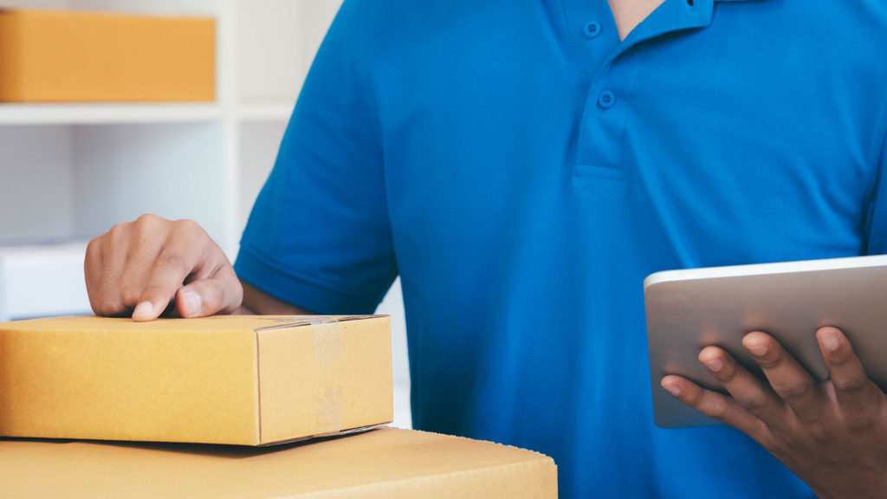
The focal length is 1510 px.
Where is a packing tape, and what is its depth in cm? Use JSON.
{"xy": [328, 371], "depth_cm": 104.5}
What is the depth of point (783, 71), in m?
1.200
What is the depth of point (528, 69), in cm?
127.5
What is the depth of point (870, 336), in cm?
103.7
